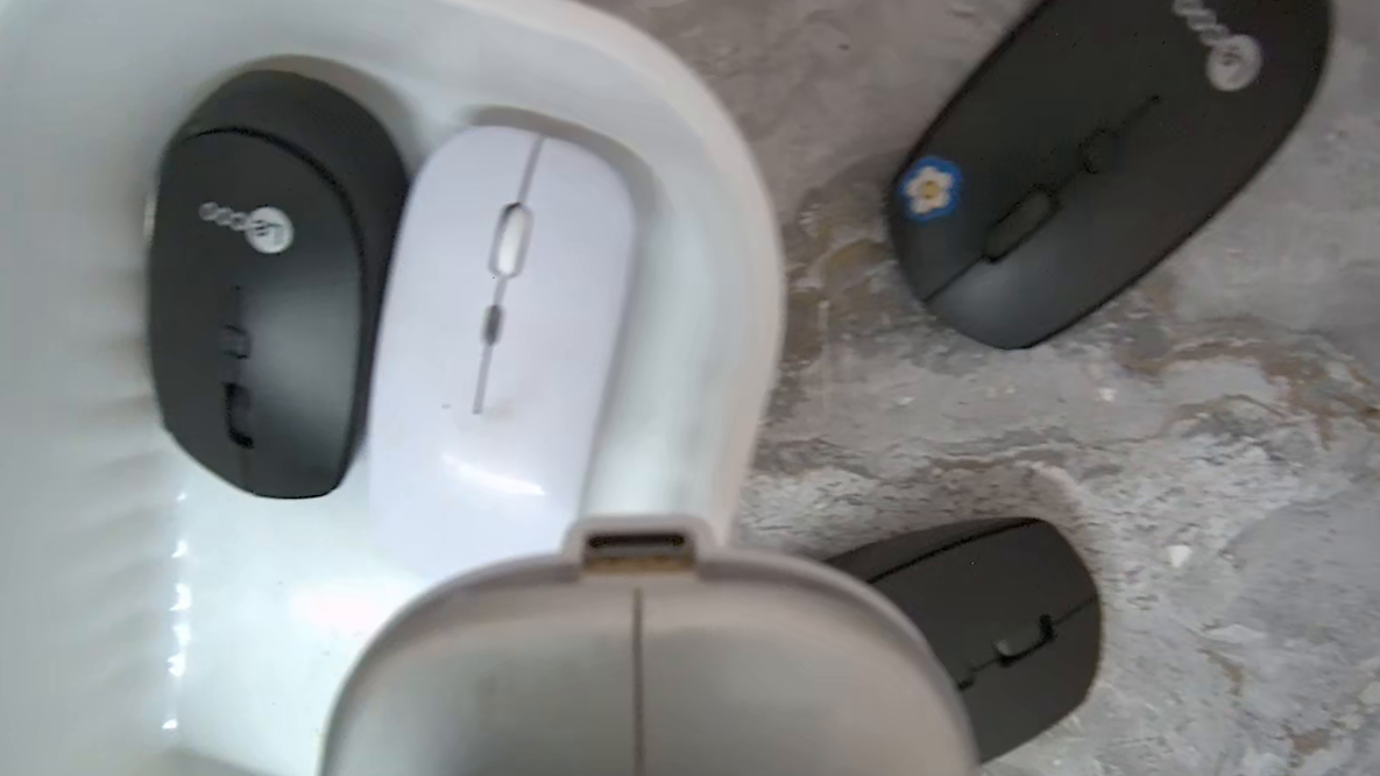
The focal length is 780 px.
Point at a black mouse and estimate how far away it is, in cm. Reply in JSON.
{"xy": [1117, 118], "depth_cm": 16.2}
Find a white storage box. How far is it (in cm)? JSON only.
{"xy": [154, 613], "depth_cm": 22.5}
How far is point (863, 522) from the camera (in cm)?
21.6
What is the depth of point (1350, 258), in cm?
18.9
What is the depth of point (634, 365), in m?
0.20
